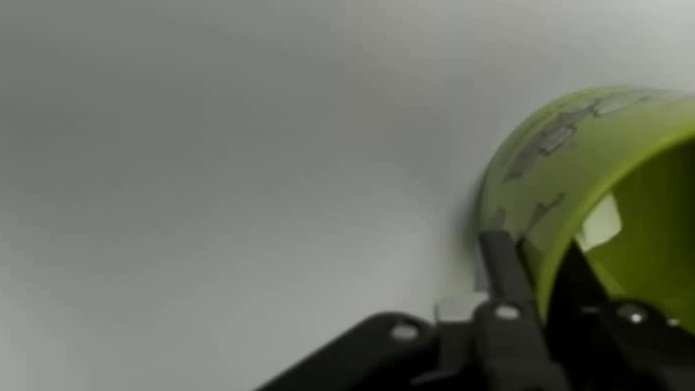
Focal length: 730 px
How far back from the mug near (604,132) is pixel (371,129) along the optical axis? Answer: 6.6 cm
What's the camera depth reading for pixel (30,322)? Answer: 24.8 cm
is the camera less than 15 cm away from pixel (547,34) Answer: no
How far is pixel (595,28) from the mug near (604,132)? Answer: 7.0 cm
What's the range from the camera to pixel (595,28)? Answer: 22.3 cm
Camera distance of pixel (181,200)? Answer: 23.8 cm
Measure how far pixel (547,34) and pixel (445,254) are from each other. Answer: 7.7 cm
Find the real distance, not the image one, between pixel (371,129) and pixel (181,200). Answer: 6.4 cm
